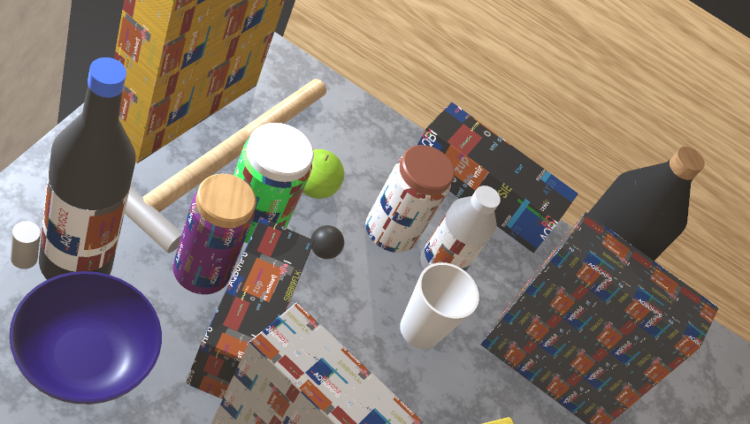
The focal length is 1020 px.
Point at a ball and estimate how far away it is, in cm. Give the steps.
Location: (327, 242)
Opposite edges: (327, 225), (327, 259)
Size in pixels = 259 - 225 = 34 px
Physical size ~ 3.8 cm
Depth = focal length * physical size / size in pixels = 1020 * 3.8 / 34 = 114.0 cm
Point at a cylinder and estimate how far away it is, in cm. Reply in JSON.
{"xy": [25, 245], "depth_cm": 102.3}
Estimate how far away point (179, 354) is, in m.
1.058
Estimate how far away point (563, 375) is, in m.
1.141
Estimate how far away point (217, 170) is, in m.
1.195
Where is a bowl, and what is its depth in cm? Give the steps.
Location: (85, 337)
Opposite edges: (10, 337), (161, 337)
Size in pixels = 161 - 10 = 151 px
Physical size ~ 14.3 cm
Depth = focal length * physical size / size in pixels = 1020 * 14.3 / 151 = 96.6 cm
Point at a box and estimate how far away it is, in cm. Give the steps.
Location: (249, 303)
Opposite edges: (211, 394), (288, 230)
Size in pixels = sqrt((288 - 211)**2 + (394 - 230)**2) = 181 px
Physical size ~ 18.8 cm
Depth = focal length * physical size / size in pixels = 1020 * 18.8 / 181 = 105.9 cm
